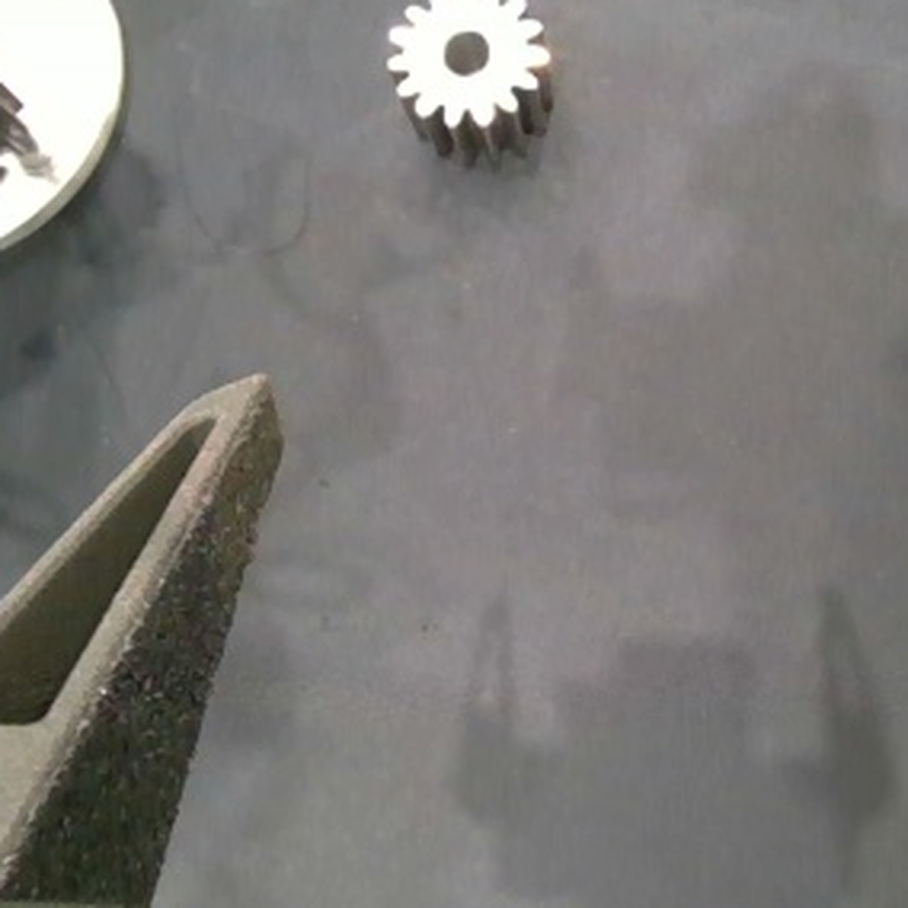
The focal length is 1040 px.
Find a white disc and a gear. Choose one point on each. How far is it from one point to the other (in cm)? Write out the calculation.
White disc: at (39, 7), depth: about 36.7 cm
Gear: at (474, 59), depth: about 33.2 cm
Gap in the image plane: about 16.2 cm
Depth gap = 36.7 - 33.2 = 3.5 cm
Total distance = sqrt(gap in the image plane^2 + depth gap^2) = sqrt(16.2^2 + 3.5^2) = 16.6 cm
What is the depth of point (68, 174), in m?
0.36
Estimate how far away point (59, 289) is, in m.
0.35
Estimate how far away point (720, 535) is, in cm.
32.7
